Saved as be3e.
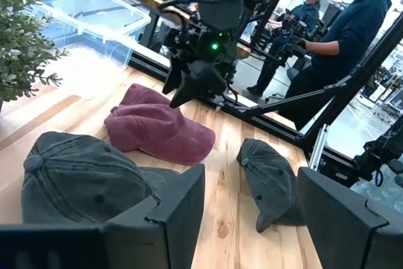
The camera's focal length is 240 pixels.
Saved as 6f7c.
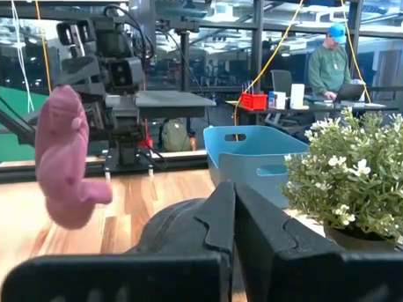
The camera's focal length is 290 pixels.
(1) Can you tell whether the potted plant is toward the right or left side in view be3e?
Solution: Left
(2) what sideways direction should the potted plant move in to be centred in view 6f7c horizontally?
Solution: Left
